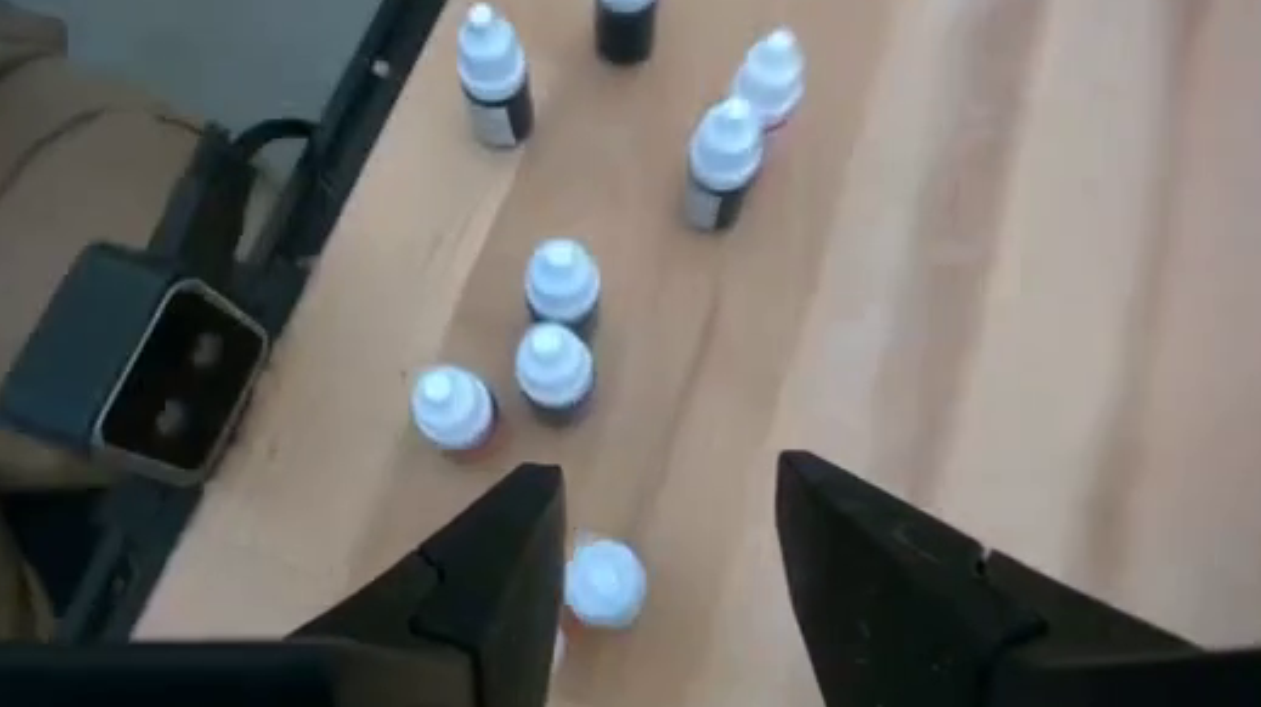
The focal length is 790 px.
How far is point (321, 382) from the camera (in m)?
0.218
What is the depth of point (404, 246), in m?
0.231
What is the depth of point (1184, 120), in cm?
24.1
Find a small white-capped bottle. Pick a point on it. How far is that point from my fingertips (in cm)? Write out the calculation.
Where the fingertips would meet: pixel (673, 483), depth ≈ 10.9 cm
Small white-capped bottle: pixel (492, 61), depth ≈ 20.5 cm
Forward = object depth − fingertip depth = 20.5 − 10.9 = 9.6 cm
Right of the fingertips ≈ -3.8 cm
Down from the fingertips ≈ -9.3 cm
Total distance = √(forward² + right² + down²) = √(9.6² + (-3.8)² + (-9.3)²) = 13.9 cm
